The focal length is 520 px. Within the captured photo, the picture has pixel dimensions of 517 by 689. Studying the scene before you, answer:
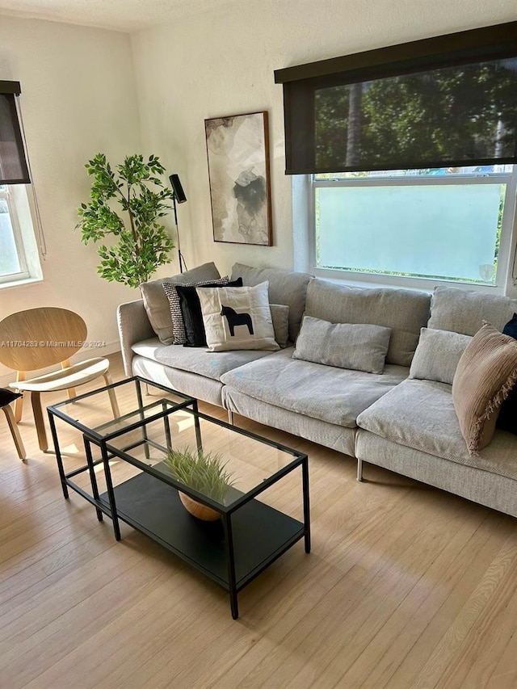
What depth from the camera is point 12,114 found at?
3.67 metres

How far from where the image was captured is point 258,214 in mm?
3801

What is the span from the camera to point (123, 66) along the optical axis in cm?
425

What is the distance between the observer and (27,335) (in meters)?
3.36

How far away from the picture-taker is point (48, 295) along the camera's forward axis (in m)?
4.11

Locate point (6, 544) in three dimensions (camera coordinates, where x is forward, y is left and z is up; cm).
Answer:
(229, 110, -87)

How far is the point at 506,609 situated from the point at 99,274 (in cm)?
360

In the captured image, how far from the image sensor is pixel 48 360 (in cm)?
343

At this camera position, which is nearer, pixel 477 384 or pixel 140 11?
pixel 477 384

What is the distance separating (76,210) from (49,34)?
1231mm

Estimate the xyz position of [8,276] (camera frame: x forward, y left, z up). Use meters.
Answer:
(4.00, 1.91, 0.52)

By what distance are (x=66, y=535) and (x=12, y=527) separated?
11.3 inches

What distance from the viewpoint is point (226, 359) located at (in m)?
3.17

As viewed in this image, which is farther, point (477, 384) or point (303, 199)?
point (303, 199)

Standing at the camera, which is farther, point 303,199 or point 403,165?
point 303,199

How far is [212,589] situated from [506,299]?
192 cm

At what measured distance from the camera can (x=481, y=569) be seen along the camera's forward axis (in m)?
1.99

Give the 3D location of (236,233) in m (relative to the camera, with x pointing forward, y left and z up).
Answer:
(4.00, 0.17, 0.85)

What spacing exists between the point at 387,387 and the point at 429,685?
139cm

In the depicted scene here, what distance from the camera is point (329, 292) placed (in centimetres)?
324

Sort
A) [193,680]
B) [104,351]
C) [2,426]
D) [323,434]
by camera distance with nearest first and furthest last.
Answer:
[193,680] → [323,434] → [2,426] → [104,351]

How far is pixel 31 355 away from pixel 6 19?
7.52ft

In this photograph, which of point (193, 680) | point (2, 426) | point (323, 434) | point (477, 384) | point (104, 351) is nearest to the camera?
point (193, 680)
